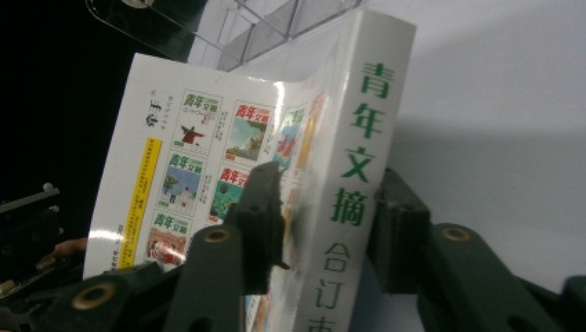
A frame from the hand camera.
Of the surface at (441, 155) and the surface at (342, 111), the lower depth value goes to the surface at (342, 111).
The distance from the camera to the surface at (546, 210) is 9.3 cm.
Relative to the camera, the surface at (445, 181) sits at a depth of 11.9 cm.
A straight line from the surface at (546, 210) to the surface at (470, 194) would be 2.3 cm long.
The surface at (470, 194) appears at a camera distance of 11.1 cm.
